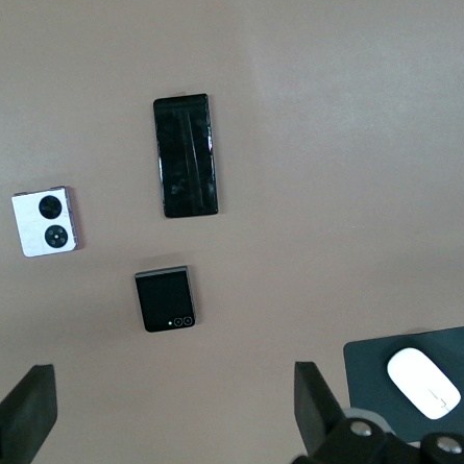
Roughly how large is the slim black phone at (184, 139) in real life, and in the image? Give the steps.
Actual size: about 15.3 cm
Endpoints: (180, 97), (192, 215)
Size in the image = sqrt((192 - 180)^2 + (215 - 97)^2) = 119 px
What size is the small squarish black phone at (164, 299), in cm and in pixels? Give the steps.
Actual size: about 8.4 cm
Endpoints: (160, 269), (169, 329)
Size in the image = sqrt((169 - 160)^2 + (329 - 269)^2) = 61 px
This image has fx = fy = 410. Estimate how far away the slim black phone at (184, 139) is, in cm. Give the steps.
Depth = focal length * actual size / size in the image = 410 * 15.3 / 119 = 52.7 cm
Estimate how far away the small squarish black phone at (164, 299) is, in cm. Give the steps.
Depth = focal length * actual size / size in the image = 410 * 8.4 / 61 = 56.5 cm
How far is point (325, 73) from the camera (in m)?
0.513
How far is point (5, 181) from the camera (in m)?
0.547
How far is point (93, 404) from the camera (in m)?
0.583
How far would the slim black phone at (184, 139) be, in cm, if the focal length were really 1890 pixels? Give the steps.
Depth = focal length * actual size / size in the image = 1890 * 15.3 / 119 = 243.0 cm
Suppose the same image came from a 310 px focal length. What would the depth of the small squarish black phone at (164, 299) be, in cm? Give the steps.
Depth = focal length * actual size / size in the image = 310 * 8.4 / 61 = 42.7 cm
